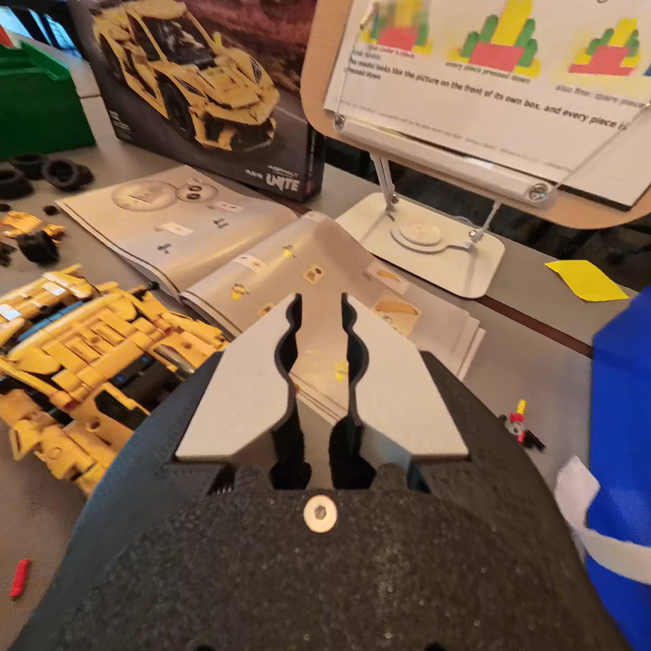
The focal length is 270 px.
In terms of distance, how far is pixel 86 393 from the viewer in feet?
0.501

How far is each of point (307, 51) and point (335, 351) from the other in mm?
312

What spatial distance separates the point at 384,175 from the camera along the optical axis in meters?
0.369

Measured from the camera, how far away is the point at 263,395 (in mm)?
78

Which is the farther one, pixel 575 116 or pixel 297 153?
pixel 297 153

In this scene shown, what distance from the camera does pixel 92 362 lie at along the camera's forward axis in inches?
6.39

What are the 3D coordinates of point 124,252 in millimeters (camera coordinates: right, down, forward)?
(-226, -82, 306)

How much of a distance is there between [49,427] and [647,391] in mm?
393

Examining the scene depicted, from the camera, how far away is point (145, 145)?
0.478m

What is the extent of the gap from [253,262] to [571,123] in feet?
0.926

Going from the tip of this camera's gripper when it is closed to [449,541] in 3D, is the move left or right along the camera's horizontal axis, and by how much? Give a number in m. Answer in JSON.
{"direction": "right", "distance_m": 0.022}

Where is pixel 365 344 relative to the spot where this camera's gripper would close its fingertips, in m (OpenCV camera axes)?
(0.015, 0.022, -0.055)

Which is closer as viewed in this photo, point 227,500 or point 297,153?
point 227,500

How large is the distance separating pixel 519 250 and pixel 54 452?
0.541 metres

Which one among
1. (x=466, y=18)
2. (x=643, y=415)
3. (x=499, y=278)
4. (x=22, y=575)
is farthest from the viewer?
(x=499, y=278)

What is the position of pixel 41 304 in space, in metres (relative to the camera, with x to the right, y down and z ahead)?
(-0.222, -0.016, 0.213)

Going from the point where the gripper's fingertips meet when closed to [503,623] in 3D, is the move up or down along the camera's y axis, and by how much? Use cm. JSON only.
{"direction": "down", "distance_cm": 5.7}

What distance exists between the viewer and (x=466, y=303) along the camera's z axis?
0.326 m

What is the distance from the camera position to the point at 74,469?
149mm

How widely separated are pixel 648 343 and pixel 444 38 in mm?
299

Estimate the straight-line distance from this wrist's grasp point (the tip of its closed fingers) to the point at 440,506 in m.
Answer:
0.115

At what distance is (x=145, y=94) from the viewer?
413mm

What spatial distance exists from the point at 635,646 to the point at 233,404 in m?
0.224

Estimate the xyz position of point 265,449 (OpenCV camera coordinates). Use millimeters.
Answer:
(-15, 31, 68)

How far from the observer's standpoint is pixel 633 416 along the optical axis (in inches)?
7.87

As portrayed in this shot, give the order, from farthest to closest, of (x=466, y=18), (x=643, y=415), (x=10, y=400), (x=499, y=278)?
(x=499, y=278)
(x=466, y=18)
(x=643, y=415)
(x=10, y=400)

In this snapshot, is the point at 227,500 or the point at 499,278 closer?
the point at 227,500
